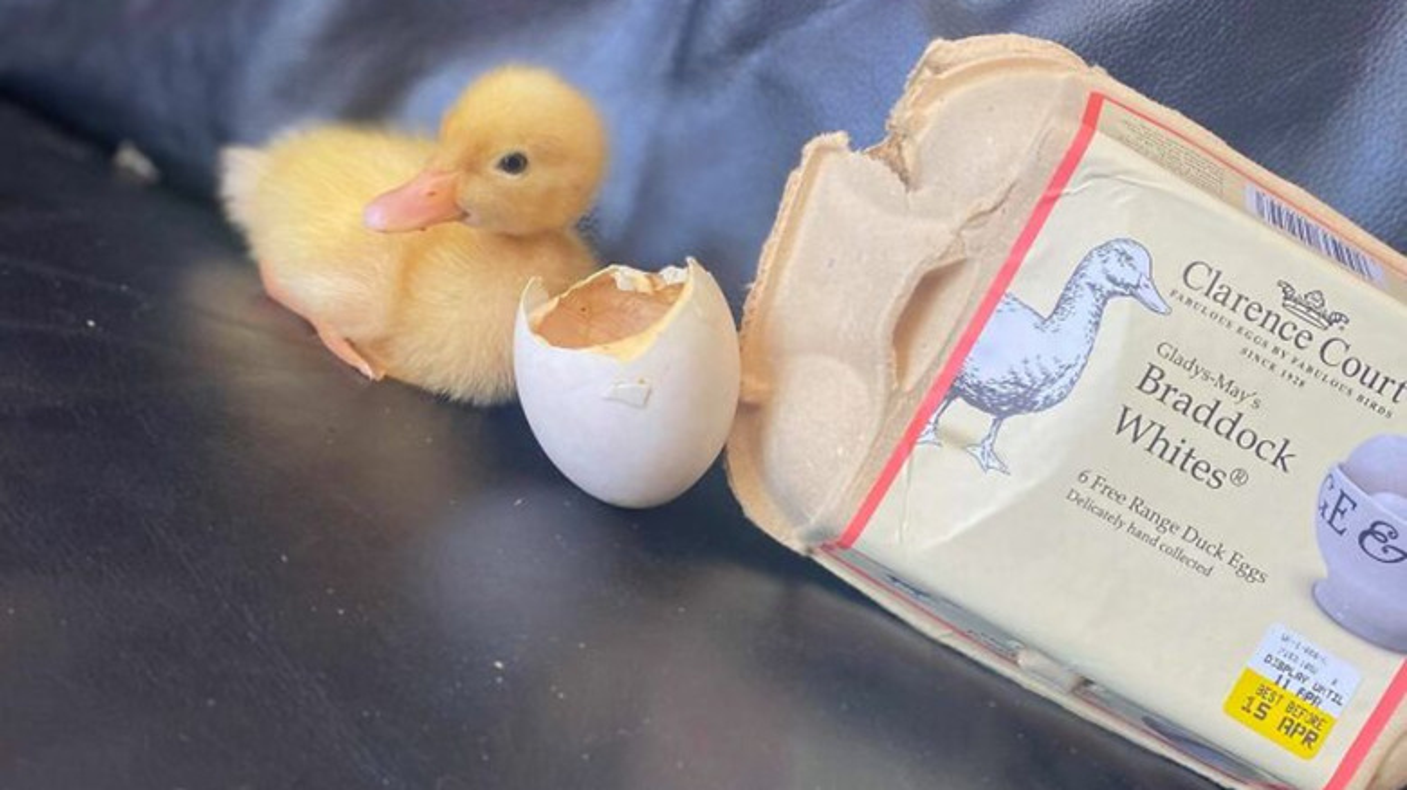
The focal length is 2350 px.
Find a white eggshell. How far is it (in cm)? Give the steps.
Position in the image: (634, 392)
Opposite edges: (543, 450), (735, 327)
Size in the image = sqrt((735 - 543)**2 + (450 - 327)**2) = 228 px
Physical size ~ 4.9 cm
Distance = focal length * physical size / size in the image = 2350 * 4.9 / 228 = 50.5 cm
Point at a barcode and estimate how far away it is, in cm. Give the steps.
Position in the image: (1312, 233)
Opposite edges: (1247, 193), (1382, 278)
Size in the image = sqrt((1382 - 1247)**2 + (278 - 193)**2) = 160 px
Physical size ~ 3.3 cm
Distance = focal length * physical size / size in the image = 2350 * 3.3 / 160 = 48.5 cm
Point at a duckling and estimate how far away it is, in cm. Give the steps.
Position in the image: (457, 215)
Opposite edges: (266, 280), (601, 172)
Size in the image = sqrt((601 - 266)**2 + (280 - 172)**2) = 352 px
Physical size ~ 8.3 cm
Distance = focal length * physical size / size in the image = 2350 * 8.3 / 352 = 55.4 cm
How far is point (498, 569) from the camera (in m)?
0.482
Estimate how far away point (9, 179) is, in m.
0.579
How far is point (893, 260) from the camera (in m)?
0.496
